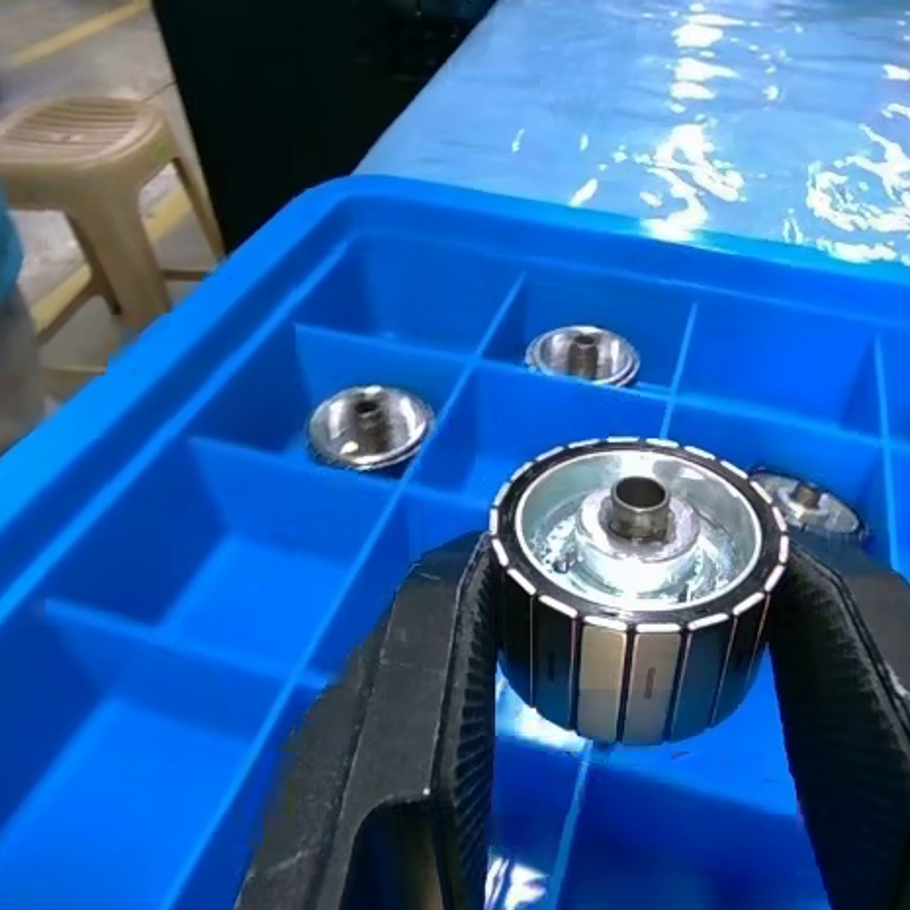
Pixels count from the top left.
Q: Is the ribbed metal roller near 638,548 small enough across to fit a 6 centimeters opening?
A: yes
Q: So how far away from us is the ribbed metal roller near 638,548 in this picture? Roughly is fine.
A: roughly 0.09 meters
